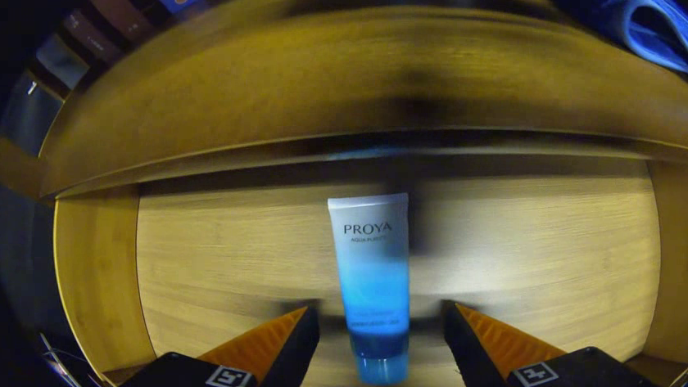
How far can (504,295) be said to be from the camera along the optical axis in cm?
14.3

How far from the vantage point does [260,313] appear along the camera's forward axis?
177 millimetres

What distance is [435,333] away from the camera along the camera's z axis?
150mm

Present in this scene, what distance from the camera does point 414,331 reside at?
0.505 feet

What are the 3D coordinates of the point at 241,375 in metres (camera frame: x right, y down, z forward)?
(-0.039, 0.071, 0.067)

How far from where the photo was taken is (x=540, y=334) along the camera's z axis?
0.132 metres

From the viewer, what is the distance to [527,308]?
138 mm

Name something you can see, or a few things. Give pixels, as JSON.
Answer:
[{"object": "open drawer", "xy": [97, 288]}, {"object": "desk", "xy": [342, 76]}, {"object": "tube", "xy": [373, 272]}]

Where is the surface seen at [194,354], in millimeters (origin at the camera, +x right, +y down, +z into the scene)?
(-160, 179, 191)

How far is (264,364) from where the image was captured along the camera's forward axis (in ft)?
0.275

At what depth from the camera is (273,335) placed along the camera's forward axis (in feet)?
0.363
